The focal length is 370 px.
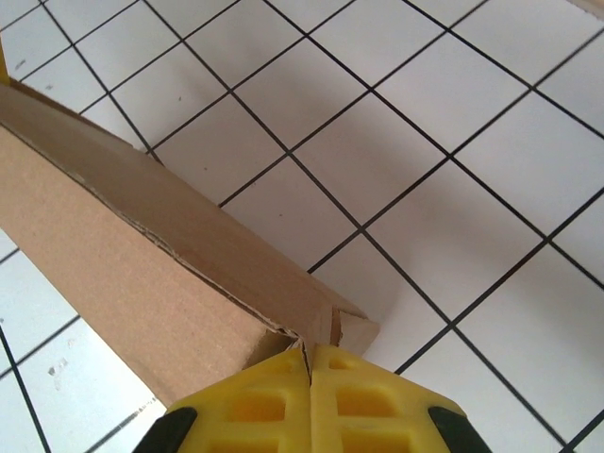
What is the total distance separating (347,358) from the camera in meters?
0.082

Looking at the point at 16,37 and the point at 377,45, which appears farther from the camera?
the point at 16,37

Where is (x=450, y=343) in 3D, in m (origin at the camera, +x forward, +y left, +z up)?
(0.269, -0.108, -0.082)

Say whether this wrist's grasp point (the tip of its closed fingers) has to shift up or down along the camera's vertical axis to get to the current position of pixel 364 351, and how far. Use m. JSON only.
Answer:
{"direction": "down", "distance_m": 0.054}

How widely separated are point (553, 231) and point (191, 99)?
0.351 meters

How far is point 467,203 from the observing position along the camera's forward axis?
30.2 centimetres

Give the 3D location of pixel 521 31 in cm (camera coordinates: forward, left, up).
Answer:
(34.9, -20.8, 18.8)

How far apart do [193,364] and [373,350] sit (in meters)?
0.188

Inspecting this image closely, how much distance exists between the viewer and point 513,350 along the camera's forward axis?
10.30 inches

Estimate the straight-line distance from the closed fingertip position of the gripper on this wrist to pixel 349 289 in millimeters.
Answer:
205

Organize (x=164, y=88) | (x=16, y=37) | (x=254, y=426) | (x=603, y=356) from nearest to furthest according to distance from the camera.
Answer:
(x=254, y=426), (x=603, y=356), (x=164, y=88), (x=16, y=37)

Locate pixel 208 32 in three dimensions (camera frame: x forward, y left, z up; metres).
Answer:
(0.412, 0.104, 0.220)

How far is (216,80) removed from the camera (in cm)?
38.7

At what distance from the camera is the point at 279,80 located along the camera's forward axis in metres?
0.374

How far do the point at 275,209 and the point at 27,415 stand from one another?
26.0cm

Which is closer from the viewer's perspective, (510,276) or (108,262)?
(108,262)

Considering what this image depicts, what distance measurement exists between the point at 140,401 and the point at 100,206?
220 mm

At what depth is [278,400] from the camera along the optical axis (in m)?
0.071

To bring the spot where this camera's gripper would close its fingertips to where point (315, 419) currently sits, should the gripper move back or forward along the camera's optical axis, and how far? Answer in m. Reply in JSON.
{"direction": "back", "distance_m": 0.033}

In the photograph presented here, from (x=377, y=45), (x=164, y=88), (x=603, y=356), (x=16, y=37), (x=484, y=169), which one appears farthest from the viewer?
(x=16, y=37)

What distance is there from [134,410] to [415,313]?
229mm

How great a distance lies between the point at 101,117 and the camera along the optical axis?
394mm

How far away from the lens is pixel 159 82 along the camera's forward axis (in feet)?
1.306

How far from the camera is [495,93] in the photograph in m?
0.331

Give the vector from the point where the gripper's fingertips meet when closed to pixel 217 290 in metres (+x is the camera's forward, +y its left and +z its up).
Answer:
(0.017, 0.027, 0.017)

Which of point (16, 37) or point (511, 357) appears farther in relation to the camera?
point (16, 37)

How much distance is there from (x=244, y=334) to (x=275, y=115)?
29.1 cm
